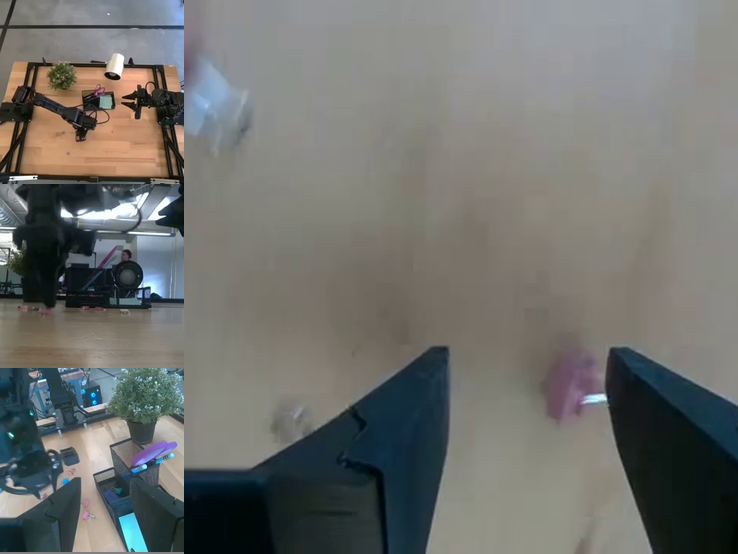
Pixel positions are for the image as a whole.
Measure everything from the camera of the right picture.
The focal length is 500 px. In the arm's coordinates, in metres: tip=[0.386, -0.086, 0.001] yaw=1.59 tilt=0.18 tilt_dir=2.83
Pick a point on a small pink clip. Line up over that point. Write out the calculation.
Small pink clip: pixel (569, 384)
Where the gripper would land: (518, 353)
Gap right in the picture: about 0.013 m
Gap up in the picture: about -0.008 m
Picture right, in the arm's axes = (cos(yaw), sin(yaw)) = (cos(1.59), sin(1.59)) = (-0.019, 1.000)
Picture up, in the arm's axes = (-sin(yaw), cos(yaw)) = (-1.000, -0.019)
Move = gap right * picture right + gap up * picture up = 0.013 * (-0.019, 1.000) + (-0.008) * (-1.000, -0.019) = (0.008, 0.013) m
Goal = tip + move = (0.386, -0.086) + (0.008, 0.013) = (0.394, -0.073) m
Distance to move = sqrt(0.008^2 + 0.013^2) = 0.015 m
Lined up already (within 0.02 m)? 0.015 < 0.02, so yes
